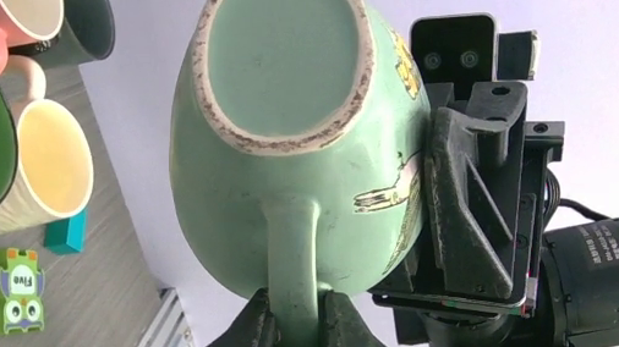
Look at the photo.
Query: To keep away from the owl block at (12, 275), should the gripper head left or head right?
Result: right
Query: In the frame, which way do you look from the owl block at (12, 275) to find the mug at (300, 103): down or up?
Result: up
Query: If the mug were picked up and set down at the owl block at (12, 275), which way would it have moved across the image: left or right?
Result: left
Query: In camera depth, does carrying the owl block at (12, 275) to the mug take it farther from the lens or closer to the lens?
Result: closer
